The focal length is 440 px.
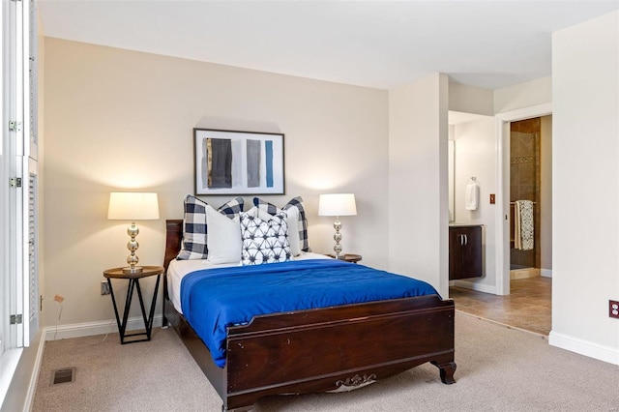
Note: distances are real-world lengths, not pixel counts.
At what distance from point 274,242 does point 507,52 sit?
259 cm

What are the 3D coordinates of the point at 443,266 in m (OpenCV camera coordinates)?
(1.34, 0.61, 4.39)

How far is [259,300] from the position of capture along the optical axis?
2240mm

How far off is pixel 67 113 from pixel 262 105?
169 centimetres

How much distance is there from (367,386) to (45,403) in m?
1.78

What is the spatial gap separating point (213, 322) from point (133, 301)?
187 cm

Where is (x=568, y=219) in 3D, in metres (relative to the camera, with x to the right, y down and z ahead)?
(1.92, 0.10, 3.25)

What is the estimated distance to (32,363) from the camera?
255 cm

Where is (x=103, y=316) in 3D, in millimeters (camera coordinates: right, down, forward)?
(-1708, 920, 3635)

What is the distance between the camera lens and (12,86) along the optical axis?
1.83m

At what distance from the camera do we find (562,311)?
3.29m

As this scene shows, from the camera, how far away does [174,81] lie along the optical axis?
12.7 ft

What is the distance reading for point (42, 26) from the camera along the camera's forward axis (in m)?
3.22

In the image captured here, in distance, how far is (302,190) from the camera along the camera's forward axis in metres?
4.49

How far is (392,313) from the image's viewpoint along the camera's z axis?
246cm

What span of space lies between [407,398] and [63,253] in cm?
281

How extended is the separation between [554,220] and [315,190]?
220cm

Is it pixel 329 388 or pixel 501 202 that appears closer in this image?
pixel 329 388

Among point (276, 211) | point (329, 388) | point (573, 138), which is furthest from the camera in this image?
point (276, 211)

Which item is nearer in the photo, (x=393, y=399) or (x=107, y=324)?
(x=393, y=399)

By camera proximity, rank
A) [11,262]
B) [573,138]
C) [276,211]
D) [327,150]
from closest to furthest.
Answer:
1. [11,262]
2. [573,138]
3. [276,211]
4. [327,150]

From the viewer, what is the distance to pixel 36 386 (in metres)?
2.56

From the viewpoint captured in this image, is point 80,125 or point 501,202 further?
point 501,202
